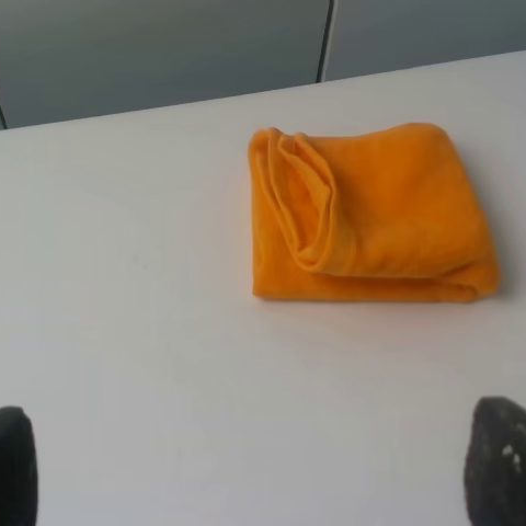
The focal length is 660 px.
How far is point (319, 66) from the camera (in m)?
0.860
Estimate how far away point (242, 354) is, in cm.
49.2
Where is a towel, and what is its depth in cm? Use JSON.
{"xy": [367, 218], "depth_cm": 49.8}
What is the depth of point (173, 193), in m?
0.594
